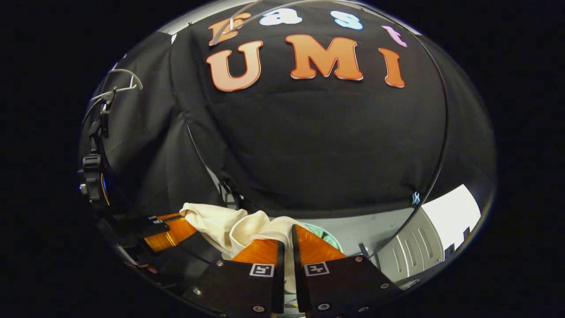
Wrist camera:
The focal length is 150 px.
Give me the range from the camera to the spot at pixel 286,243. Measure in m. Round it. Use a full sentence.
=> The camera sees the spot at pixel 286,243 at a depth of 0.10 metres.
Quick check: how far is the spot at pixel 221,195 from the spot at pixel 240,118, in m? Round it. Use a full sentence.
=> The real-world distance between the spot at pixel 221,195 and the spot at pixel 240,118 is approximately 0.63 metres.
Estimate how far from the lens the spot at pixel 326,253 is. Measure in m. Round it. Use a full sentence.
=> In this image, the depth of the spot at pixel 326,253 is roughly 0.08 metres.
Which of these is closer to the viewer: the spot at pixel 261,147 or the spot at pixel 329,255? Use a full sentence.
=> Depth-wise, of the spot at pixel 261,147 and the spot at pixel 329,255, the nearer is the spot at pixel 329,255.
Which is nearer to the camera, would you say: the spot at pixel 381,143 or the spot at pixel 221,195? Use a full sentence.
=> Comparing how far the spot at pixel 381,143 and the spot at pixel 221,195 are from the camera, the nearer is the spot at pixel 381,143.
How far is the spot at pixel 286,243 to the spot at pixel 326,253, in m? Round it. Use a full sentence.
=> The Euclidean distance from the spot at pixel 286,243 to the spot at pixel 326,253 measures 0.04 metres.
